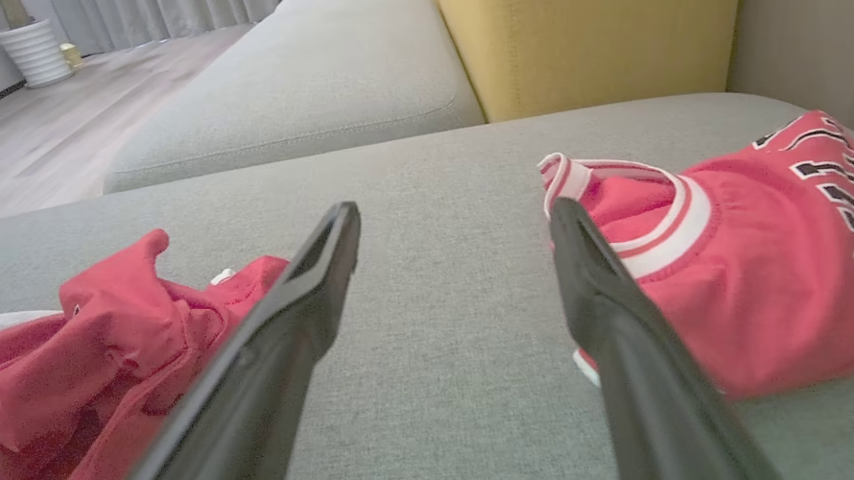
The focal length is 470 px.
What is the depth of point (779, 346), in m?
0.184
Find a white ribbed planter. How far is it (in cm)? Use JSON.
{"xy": [28, 41], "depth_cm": 284.0}
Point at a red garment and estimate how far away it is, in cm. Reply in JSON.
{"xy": [49, 399], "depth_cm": 18.4}
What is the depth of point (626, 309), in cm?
7.8
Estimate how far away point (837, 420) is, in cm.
19.0
